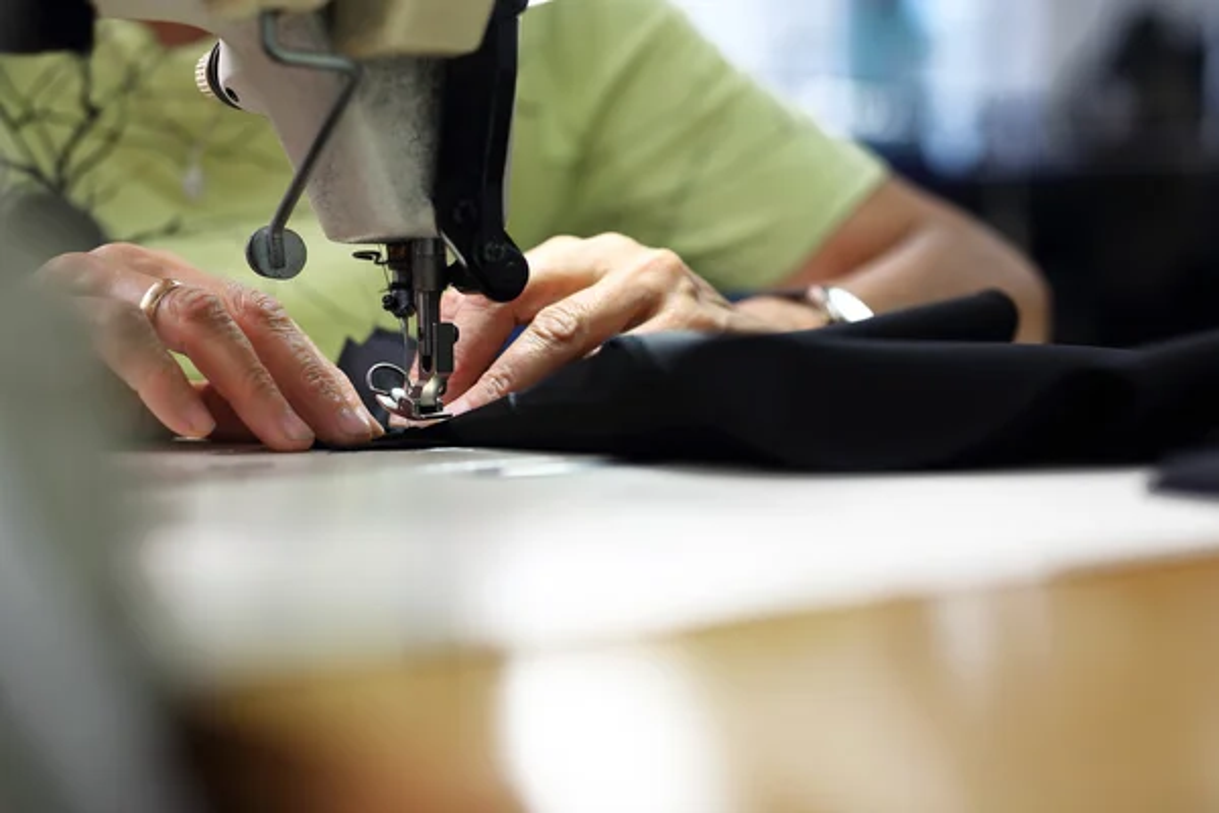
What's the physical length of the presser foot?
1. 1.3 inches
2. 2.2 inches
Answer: 1
